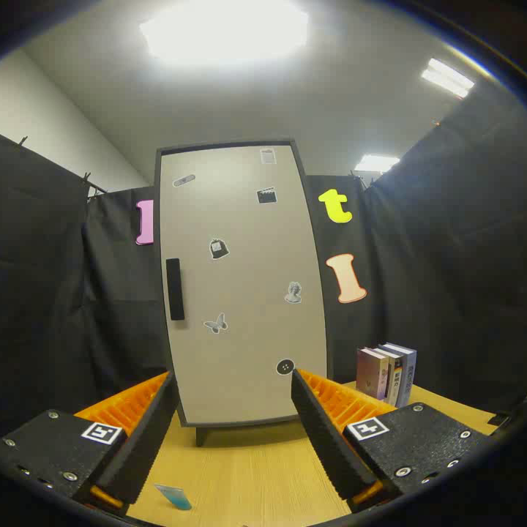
Prompt: Could the gripper sweep through the whole left half of the photo and hit the dark vertical handle?
Response: yes

Prompt: Is the dark vertical handle most distant from the left or right edge of the photo?
Response: right

